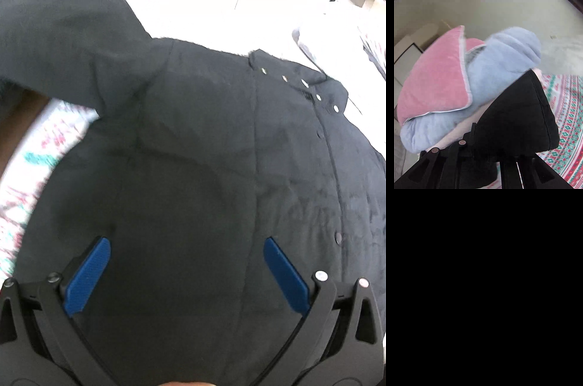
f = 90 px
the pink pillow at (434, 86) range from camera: 10 inches
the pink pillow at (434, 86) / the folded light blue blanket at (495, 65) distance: 8 inches
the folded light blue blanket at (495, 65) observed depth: 10 inches
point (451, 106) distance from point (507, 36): 11 inches
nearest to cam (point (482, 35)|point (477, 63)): point (477, 63)
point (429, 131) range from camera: 14 inches
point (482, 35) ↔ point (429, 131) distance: 72 inches
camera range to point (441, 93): 9 inches
